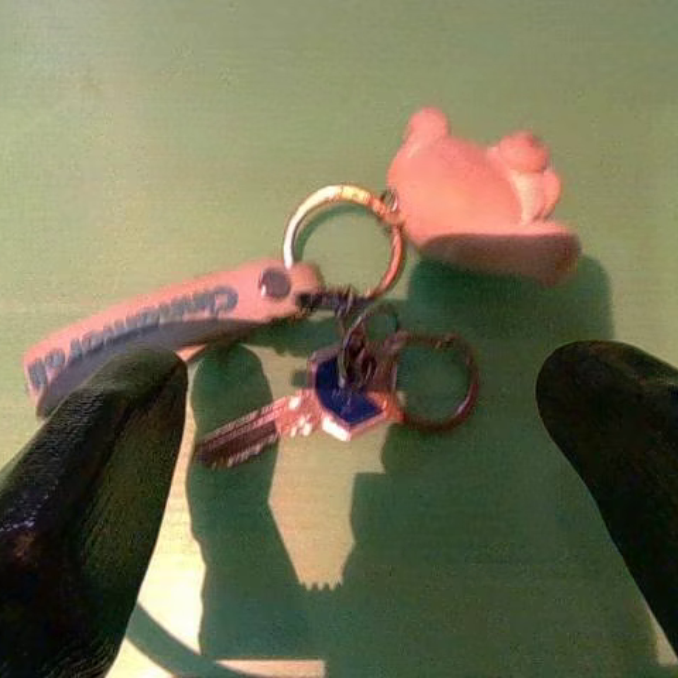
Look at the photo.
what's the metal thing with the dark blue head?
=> it's a key with a dark blue cover on its head.
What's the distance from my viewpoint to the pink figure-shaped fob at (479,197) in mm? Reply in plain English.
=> The camera is separated from the pink figure-shaped fob at (479,197) by 109 millimeters.
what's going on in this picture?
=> two black gripper fingers are reaching toward a bunch of keyring items, with a pink strap and a pink figure charm, on a green surface.
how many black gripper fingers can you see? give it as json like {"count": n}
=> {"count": 2}
